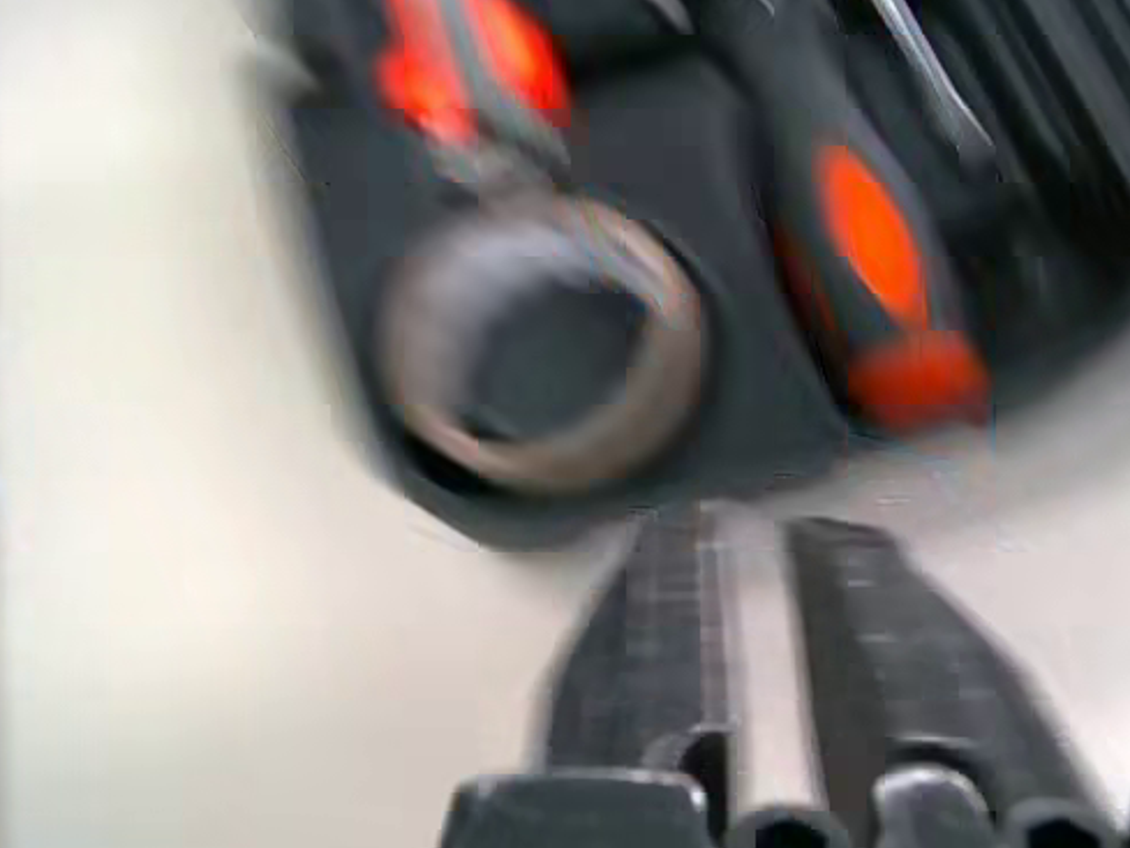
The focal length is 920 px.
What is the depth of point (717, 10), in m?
0.184
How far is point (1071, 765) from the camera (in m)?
0.071
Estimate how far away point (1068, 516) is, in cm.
15.7
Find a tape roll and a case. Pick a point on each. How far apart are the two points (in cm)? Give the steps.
Tape roll: pixel (481, 259), depth ≈ 16.2 cm
Case: pixel (1124, 197), depth ≈ 16.0 cm
Offset across the image ≈ 11.4 cm
Depth offset = 16.2 − 16.0 = 0.2 cm
Straight-line distance = √(offset across the image² + depth offset²) = √(11.4² + 0.2²) = 11.4 cm
